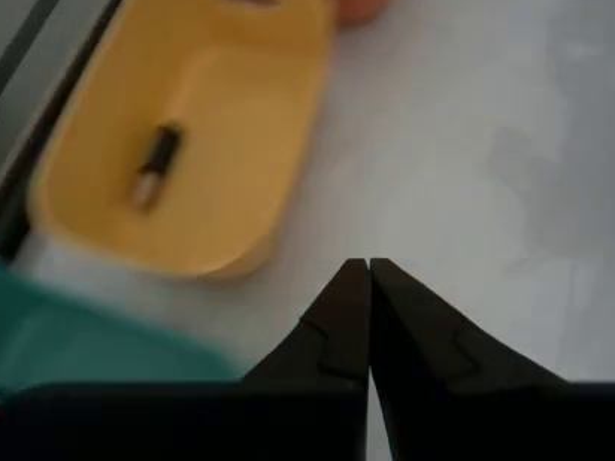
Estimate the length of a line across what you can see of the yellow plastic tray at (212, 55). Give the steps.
Physical span ~ 11.0 cm
Opposite edges: (88, 70), (305, 153)
Apparent span = sqrt((305 - 88)**2 + (153 - 70)**2) = 232 px
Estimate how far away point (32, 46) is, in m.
1.444
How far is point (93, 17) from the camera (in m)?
0.302
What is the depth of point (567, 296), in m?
0.225
